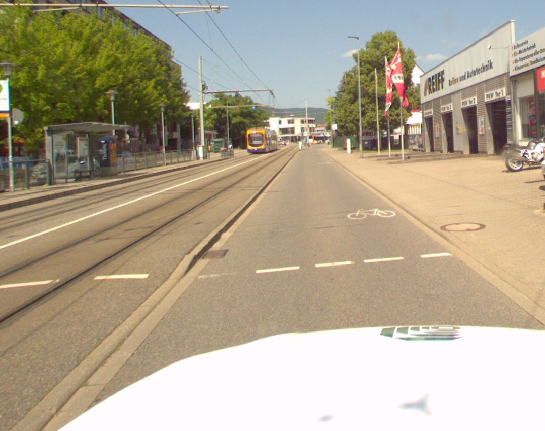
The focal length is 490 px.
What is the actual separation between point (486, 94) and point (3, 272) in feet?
79.7

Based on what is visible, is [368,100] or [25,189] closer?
[25,189]

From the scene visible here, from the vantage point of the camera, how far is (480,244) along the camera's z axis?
6.34 metres

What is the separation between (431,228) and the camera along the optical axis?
799 centimetres

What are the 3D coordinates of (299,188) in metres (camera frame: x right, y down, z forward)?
(1.03, -0.93, 17.46)

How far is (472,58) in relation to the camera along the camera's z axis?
26.7m

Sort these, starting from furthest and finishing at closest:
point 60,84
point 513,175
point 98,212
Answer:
point 60,84 > point 513,175 > point 98,212

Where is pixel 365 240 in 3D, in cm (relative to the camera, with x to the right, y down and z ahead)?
(144, 39, 752)

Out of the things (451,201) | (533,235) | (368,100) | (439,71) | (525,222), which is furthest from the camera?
(368,100)

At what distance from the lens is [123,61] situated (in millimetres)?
40803

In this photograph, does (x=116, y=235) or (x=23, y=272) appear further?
(x=116, y=235)

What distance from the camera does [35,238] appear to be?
10.0 metres

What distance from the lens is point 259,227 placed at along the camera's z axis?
9.99 metres

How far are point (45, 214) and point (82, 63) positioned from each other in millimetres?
25452

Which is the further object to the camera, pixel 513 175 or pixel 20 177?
pixel 20 177

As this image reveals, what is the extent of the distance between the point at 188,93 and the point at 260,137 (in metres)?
18.2

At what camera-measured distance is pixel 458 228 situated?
747 cm

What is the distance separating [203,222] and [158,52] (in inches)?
1704

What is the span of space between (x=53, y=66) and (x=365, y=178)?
2274 centimetres

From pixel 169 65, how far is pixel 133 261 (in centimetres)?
4593

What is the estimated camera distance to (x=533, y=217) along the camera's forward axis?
7601mm

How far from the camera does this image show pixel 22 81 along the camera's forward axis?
29430 mm

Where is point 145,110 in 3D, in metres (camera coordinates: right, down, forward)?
(-10.32, -9.11, 46.44)
